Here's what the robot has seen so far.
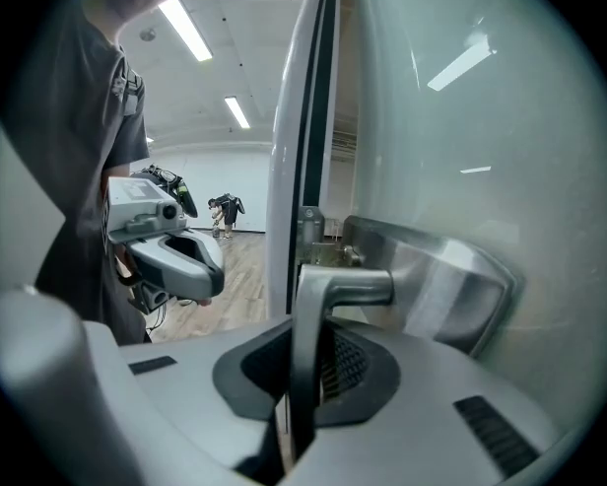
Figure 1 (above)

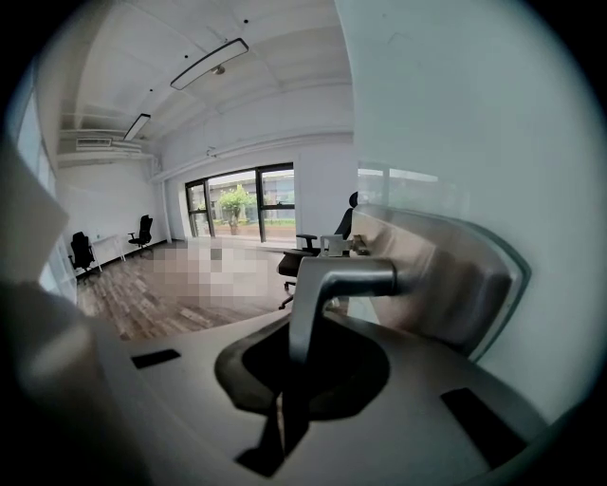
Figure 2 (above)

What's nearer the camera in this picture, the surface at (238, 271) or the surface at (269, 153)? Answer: surface at (238, 271)
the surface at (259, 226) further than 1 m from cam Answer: yes
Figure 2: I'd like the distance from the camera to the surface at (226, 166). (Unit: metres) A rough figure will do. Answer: 2.9
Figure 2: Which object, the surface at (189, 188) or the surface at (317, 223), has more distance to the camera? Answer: surface at (189, 188)
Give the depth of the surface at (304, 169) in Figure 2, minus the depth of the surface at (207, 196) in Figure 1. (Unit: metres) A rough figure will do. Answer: -2.1
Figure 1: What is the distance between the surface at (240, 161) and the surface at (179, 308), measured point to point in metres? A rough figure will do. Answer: 4.7
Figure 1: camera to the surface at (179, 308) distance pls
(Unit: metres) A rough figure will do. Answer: 1.4
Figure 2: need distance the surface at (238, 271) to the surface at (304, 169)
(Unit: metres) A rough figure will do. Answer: 2.1
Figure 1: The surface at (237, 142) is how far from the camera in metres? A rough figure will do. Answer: 4.3
